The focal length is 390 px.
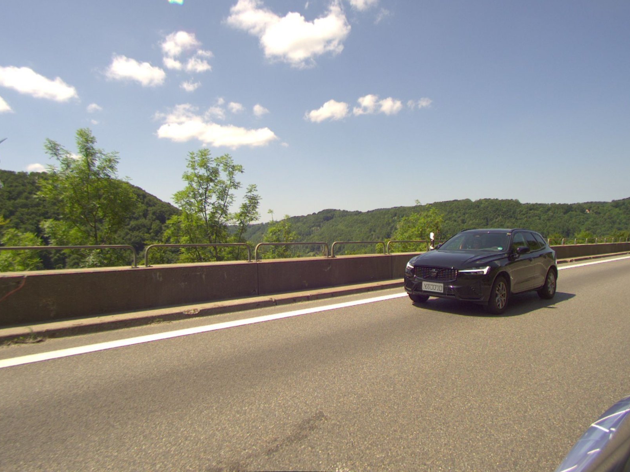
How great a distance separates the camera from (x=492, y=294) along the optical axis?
735 centimetres

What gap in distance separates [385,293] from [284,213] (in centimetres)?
1155

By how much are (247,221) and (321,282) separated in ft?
24.1

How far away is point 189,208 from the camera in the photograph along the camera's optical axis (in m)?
13.6

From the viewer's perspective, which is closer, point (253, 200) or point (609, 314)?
point (609, 314)

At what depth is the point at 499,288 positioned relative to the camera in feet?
24.7

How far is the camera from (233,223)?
52.7 ft

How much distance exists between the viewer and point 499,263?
7615 millimetres

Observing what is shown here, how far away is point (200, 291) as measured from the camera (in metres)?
7.56

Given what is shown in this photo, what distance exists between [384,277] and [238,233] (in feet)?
22.3

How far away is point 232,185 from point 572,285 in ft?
38.7

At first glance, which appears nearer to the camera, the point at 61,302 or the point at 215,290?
the point at 61,302

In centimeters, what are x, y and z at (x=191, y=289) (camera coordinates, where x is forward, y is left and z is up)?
(744, 240, -100)

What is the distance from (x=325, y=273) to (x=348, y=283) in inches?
35.1

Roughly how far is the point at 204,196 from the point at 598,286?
12931mm

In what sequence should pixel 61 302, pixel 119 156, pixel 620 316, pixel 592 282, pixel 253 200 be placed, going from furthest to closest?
pixel 253 200
pixel 119 156
pixel 592 282
pixel 620 316
pixel 61 302

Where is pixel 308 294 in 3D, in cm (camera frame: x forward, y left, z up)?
(873, 15, -125)

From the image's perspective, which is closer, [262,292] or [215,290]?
[215,290]

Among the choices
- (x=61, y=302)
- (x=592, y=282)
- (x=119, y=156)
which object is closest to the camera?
(x=61, y=302)

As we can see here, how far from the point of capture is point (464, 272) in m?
7.53

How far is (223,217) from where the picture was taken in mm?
16040

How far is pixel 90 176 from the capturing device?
1308cm

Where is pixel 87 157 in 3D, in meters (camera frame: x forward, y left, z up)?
(13.16, 7.98, 2.64)
